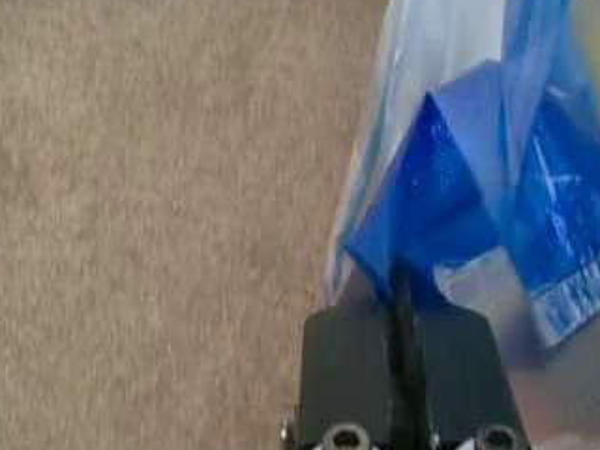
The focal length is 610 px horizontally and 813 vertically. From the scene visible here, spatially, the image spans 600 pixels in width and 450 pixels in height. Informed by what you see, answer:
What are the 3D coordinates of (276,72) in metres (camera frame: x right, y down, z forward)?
(-0.017, -0.092, 0.506)

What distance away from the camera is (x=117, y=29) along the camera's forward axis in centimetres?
51.1

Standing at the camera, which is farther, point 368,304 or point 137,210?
point 137,210

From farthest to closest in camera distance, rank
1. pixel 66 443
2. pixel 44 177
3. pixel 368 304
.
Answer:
pixel 44 177, pixel 66 443, pixel 368 304

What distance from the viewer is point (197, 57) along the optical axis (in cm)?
50.6

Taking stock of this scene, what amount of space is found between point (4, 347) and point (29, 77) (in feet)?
0.55

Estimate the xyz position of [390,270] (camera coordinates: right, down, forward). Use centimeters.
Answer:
(2.0, 0.7, 12.9)

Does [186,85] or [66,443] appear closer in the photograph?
[66,443]

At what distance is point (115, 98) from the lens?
486 mm

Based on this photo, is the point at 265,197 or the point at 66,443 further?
the point at 265,197

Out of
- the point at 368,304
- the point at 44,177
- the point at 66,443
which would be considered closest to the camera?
the point at 368,304

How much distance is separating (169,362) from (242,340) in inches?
1.95

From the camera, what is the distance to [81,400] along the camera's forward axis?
393 mm

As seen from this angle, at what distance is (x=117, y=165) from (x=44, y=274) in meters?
0.08

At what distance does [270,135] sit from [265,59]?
0.186 feet

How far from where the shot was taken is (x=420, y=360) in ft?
0.34

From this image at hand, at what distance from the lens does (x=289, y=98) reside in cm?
49.7

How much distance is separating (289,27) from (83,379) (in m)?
0.27

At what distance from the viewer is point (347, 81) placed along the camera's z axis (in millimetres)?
506

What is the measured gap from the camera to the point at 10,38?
19.73 inches

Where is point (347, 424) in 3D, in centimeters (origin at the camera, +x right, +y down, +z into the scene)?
(0.8, 2.4, 9.5)

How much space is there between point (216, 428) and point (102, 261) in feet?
0.40

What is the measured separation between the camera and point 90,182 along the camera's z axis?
45.6cm
